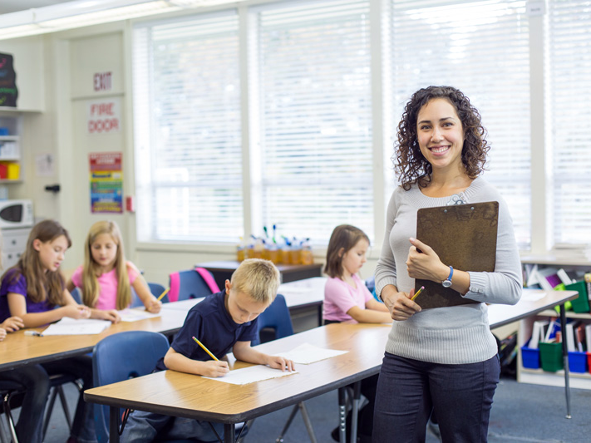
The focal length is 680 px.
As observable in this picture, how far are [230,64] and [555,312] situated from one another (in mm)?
3340

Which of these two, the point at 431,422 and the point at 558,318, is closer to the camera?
the point at 431,422

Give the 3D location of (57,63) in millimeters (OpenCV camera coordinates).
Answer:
(-2323, -1544, 6668)

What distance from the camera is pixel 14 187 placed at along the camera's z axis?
23.0ft

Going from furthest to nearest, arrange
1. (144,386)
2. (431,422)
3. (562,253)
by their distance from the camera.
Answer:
(562,253) → (431,422) → (144,386)

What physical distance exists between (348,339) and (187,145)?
3.74 m

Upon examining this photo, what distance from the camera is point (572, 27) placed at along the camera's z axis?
459 centimetres

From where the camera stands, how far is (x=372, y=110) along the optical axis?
5.21 m

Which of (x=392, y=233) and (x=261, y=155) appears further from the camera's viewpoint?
(x=261, y=155)

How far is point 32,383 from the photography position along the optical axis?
299 cm

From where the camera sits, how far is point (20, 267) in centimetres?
337

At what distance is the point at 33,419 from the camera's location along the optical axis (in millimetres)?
2957

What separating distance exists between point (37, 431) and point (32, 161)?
14.9 feet

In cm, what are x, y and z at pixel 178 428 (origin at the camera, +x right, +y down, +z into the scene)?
(-39, 69, 227)

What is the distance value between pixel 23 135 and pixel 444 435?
246 inches

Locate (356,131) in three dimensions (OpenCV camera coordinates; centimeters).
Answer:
(48, -71, 537)

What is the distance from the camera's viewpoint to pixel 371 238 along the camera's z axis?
17.4 feet

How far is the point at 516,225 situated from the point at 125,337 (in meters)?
3.22

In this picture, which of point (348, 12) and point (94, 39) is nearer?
point (348, 12)

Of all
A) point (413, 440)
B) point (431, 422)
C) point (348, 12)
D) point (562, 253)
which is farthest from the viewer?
point (348, 12)

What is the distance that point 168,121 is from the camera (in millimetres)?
6272

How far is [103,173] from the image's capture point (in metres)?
6.59

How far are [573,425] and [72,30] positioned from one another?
5574 millimetres
